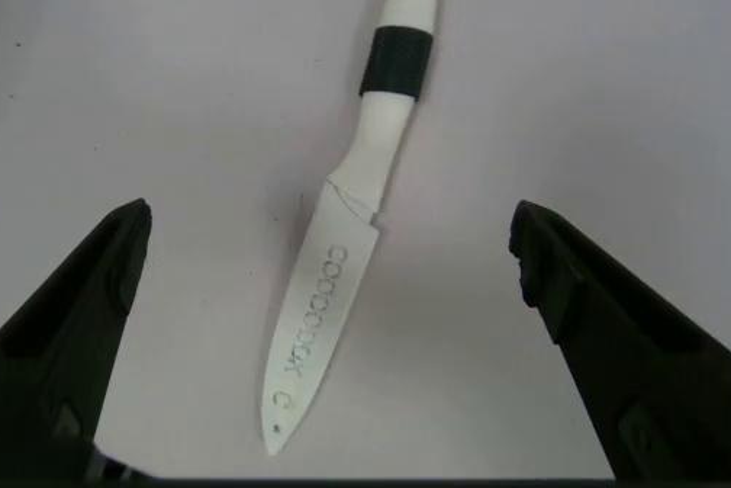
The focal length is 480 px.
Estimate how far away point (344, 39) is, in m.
0.169
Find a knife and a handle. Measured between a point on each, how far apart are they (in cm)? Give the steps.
Knife: pixel (340, 240), depth ≈ 17.2 cm
Handle: pixel (401, 47), depth ≈ 16.0 cm
Difference across the image ≈ 6.8 cm
Depth difference = 17.2 − 16.0 = 1.2 cm
Distance = √(difference across the image² + depth difference²) = √(6.8² + 1.2²) = 6.9 cm
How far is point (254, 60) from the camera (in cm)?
17.3
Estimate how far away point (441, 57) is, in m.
0.167
